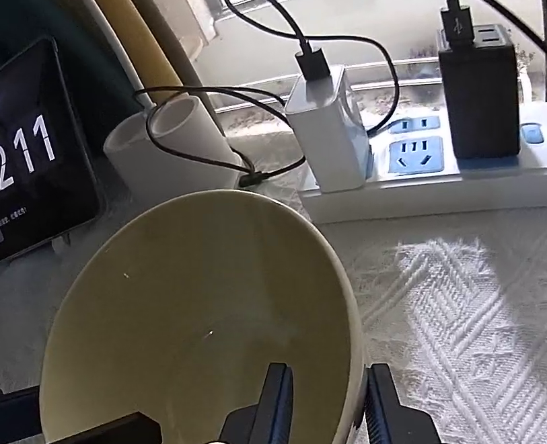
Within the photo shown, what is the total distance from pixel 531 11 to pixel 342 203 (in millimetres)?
1629

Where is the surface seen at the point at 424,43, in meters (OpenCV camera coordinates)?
(0.605, -0.770, 1.546)

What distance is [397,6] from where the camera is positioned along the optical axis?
1490mm

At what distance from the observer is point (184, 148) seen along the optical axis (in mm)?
276

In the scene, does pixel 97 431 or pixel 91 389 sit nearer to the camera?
pixel 97 431

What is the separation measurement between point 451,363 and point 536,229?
89 millimetres

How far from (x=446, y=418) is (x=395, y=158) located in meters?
0.146

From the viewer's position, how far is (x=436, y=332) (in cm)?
17.4

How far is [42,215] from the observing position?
1.156ft

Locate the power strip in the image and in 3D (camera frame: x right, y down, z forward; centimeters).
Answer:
(467, 176), at (10.1, -2.6, 20.0)

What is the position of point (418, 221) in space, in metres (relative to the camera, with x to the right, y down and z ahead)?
(0.081, -0.001, 0.222)

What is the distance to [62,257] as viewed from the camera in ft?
1.144

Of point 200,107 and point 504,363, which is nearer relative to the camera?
point 504,363

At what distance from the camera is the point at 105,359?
0.152 meters

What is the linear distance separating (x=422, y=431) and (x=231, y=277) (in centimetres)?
9.9

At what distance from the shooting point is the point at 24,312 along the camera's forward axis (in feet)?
1.056

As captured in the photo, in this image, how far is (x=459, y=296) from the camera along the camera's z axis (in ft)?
0.598

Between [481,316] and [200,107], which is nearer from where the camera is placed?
[481,316]
